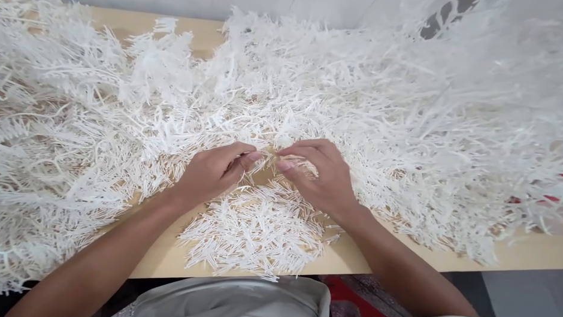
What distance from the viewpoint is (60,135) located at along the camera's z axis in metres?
0.196

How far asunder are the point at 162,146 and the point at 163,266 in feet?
0.710

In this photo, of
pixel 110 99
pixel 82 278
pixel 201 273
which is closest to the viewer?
pixel 82 278

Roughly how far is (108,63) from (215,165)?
0.780ft

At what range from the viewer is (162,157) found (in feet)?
0.844

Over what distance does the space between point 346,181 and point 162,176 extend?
0.803 feet

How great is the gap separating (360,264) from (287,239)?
128 mm

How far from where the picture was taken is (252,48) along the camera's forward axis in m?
0.386

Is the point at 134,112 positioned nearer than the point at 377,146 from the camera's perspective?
Yes

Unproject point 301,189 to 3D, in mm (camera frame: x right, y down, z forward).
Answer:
(23, 50, 237)

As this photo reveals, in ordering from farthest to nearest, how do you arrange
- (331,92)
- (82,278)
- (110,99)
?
(331,92) > (110,99) > (82,278)

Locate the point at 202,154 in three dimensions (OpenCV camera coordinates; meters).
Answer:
(-0.090, -0.007, 0.207)

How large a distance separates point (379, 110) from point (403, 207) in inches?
8.03

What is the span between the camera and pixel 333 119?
13.95 inches

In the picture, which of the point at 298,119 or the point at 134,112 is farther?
the point at 298,119

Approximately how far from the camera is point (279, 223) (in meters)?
0.276

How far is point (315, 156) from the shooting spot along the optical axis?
0.241 metres

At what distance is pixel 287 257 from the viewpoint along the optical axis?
0.852 ft

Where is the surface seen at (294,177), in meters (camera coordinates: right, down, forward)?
(0.014, 0.031, 0.232)

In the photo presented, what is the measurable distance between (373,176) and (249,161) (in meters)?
0.237

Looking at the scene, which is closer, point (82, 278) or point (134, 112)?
point (82, 278)

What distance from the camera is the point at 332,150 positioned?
262mm

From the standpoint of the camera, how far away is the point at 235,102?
323mm
